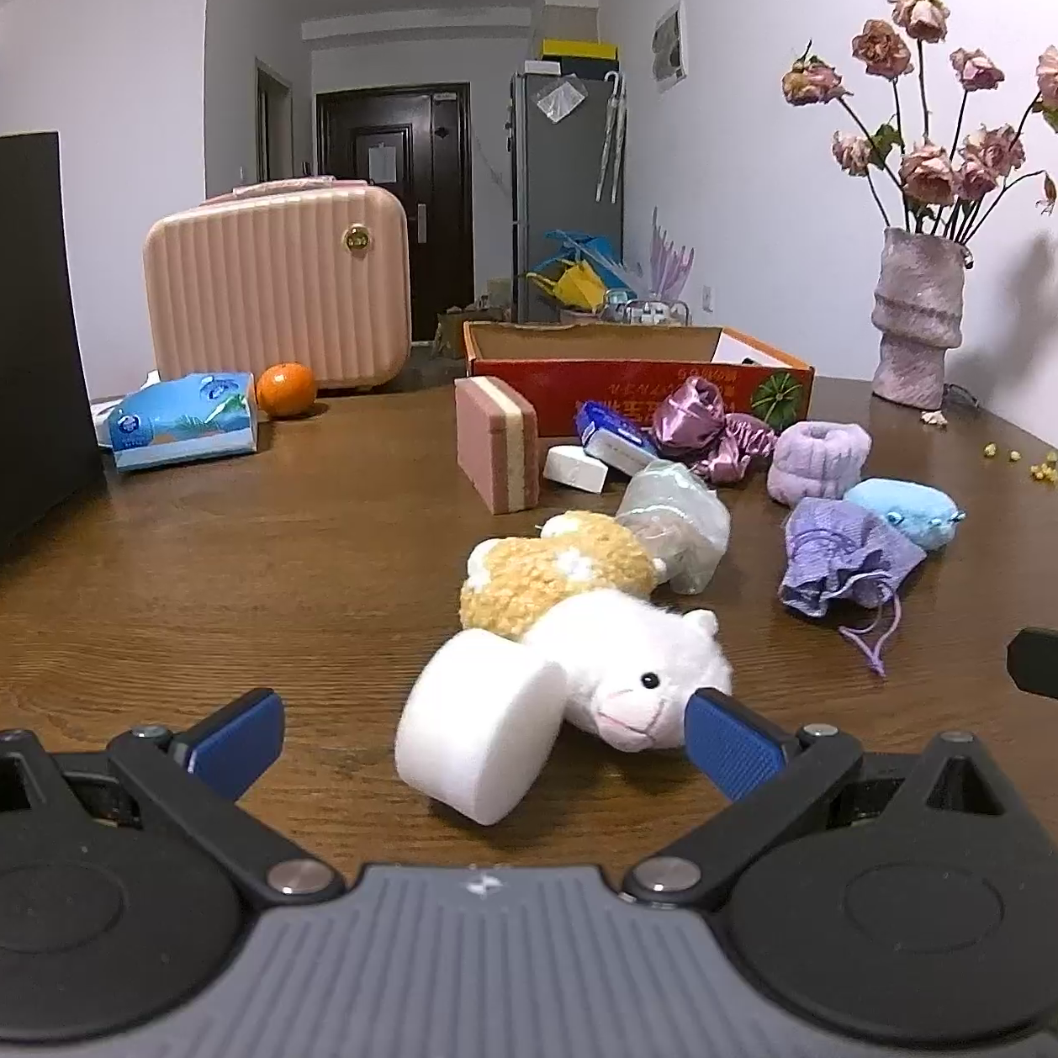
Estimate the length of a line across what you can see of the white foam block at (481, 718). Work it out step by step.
Physical span ≈ 5.7 cm
Edges: (438, 802), (522, 643)
Span in pixels = √((522 − 438)² + (802 − 643)²) = 180 px
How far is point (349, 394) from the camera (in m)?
0.70
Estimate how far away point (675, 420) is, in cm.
46.3
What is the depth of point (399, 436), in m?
0.56
